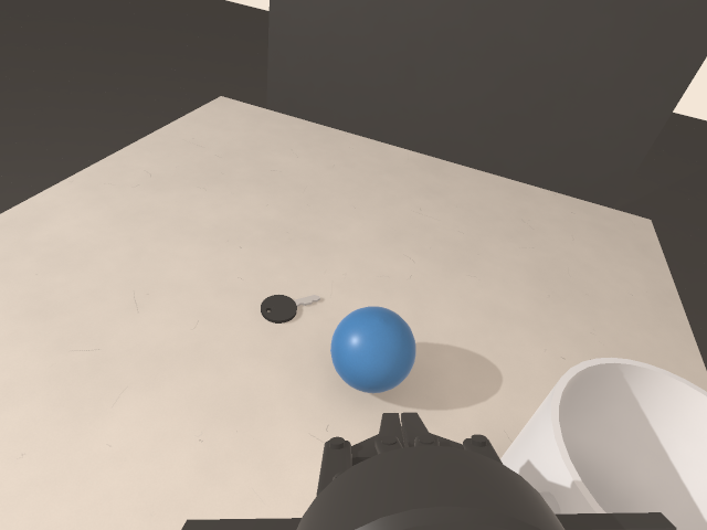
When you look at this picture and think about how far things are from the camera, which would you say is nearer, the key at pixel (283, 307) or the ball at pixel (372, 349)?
the ball
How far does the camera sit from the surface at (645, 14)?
54.1 cm
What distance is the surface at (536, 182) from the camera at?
70.1 cm
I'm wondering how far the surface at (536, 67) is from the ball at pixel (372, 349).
53.4 cm
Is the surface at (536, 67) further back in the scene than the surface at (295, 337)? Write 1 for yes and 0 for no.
1
